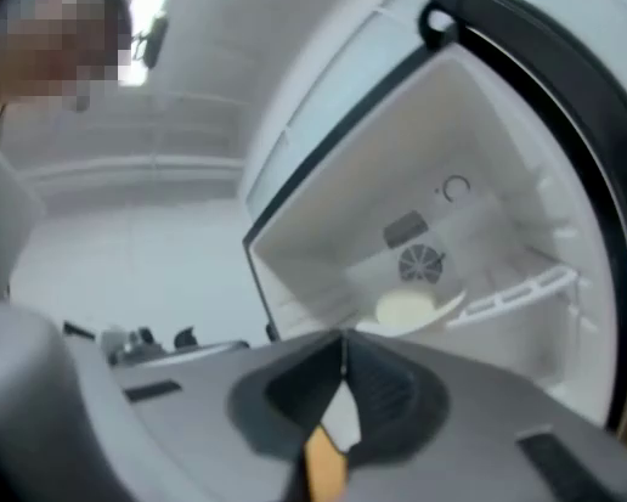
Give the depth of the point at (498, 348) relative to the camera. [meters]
0.195 m.
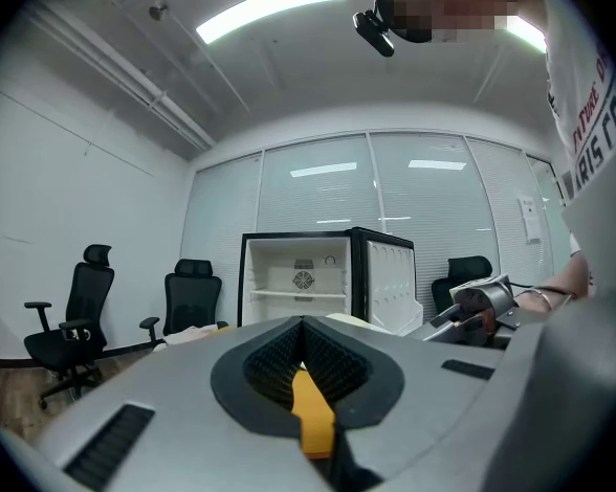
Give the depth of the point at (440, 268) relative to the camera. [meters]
0.979 m.
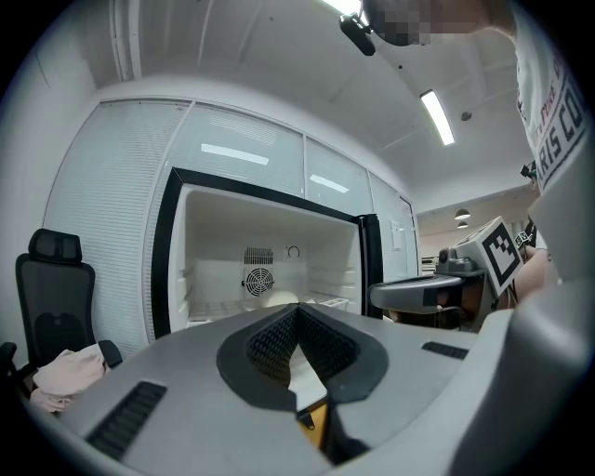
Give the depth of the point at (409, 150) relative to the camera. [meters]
2.008 m.
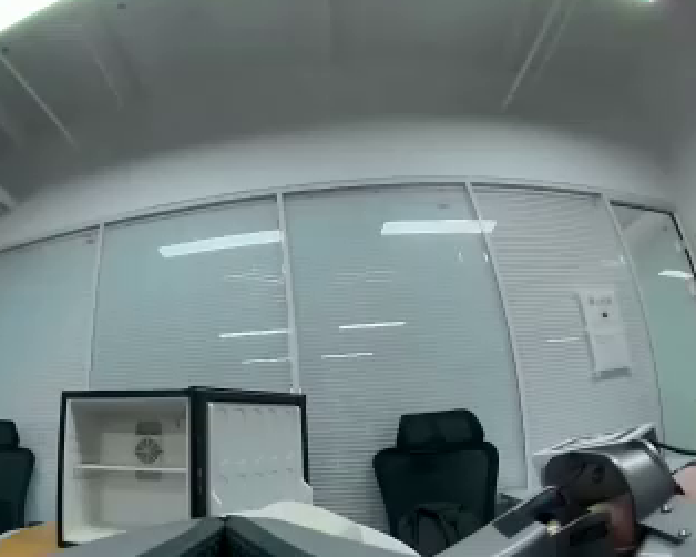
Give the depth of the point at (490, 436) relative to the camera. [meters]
1.461 m.
